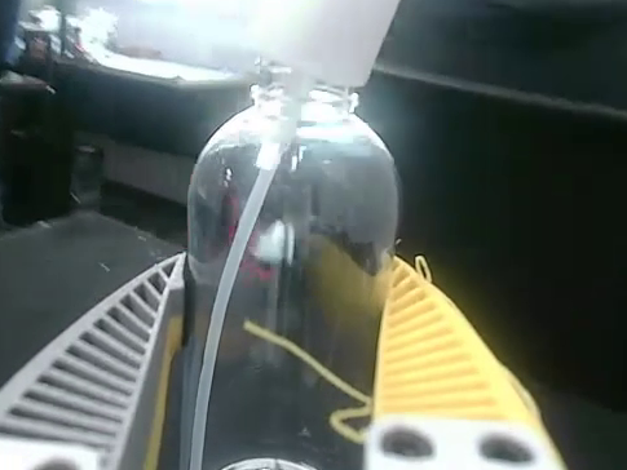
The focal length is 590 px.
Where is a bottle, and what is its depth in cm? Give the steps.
Position in the image: (299, 337)
Edge pixels: (188, 269), (388, 275)
Size in pixels = sqrt((388 - 188)**2 + (275 - 269)**2) = 200 px
Actual size ~ 3.8 cm
Depth = focal length * actual size / size in pixels = 590 * 3.8 / 200 = 11.2 cm
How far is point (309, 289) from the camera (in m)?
0.10
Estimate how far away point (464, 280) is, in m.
0.56
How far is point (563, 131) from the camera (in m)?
0.51
